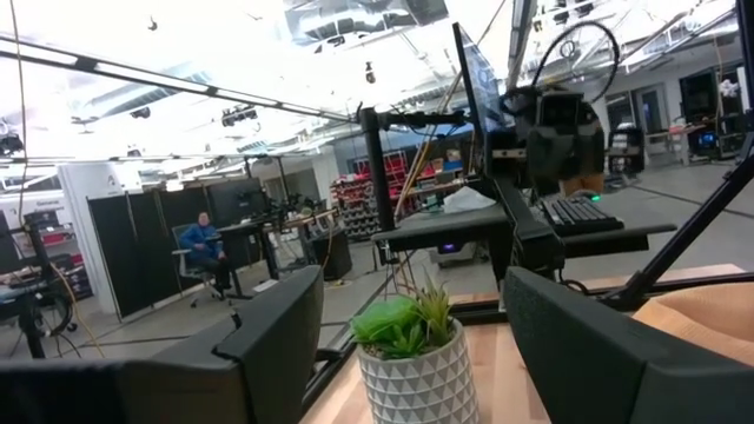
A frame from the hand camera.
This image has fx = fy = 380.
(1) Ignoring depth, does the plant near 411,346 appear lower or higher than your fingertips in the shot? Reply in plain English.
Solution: In the shot, the plant near 411,346 appears lower than the fingertips.
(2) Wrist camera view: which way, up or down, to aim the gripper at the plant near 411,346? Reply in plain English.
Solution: Down, in the camera frame.
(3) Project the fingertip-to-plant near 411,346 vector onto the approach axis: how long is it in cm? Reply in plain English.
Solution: I'd say 27.3 centimeters.
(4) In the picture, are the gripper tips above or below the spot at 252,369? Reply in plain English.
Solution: In the picture, the gripper tips are above the spot at 252,369.
